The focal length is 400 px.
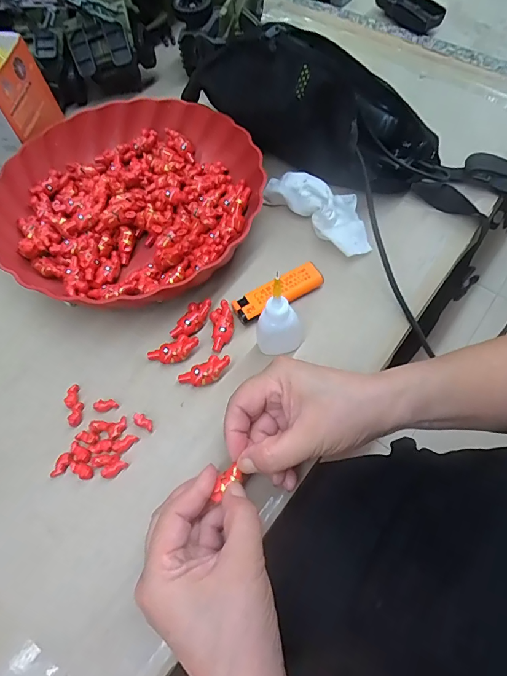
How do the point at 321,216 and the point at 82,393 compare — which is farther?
the point at 321,216

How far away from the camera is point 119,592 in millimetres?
259

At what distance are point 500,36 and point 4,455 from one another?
791 mm

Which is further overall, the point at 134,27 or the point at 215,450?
the point at 134,27

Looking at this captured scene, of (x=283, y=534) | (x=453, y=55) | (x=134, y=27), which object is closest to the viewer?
(x=283, y=534)

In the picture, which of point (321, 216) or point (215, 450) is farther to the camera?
point (321, 216)

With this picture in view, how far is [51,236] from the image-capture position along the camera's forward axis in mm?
369

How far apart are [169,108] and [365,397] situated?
364mm

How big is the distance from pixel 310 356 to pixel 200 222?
0.521ft

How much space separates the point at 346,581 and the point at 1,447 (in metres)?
0.28

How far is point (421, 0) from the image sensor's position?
0.59 metres

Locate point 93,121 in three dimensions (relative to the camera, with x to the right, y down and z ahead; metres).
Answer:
(-0.170, -0.230, 0.425)

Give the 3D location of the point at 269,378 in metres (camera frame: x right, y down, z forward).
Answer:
(0.011, 0.026, 0.262)

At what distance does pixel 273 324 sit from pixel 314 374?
50 millimetres

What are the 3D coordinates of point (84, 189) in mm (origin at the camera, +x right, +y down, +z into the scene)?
(-172, -152, 410)

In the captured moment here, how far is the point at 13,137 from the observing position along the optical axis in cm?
39.9

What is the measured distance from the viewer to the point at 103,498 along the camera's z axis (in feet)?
0.93

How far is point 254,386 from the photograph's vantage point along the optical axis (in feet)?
0.86

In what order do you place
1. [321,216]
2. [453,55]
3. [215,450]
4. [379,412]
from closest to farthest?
[379,412], [215,450], [321,216], [453,55]

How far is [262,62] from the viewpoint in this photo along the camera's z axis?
1.155 ft

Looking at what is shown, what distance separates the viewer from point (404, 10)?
599 mm

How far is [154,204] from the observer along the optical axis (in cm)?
38.3

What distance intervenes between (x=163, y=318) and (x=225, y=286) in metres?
0.06
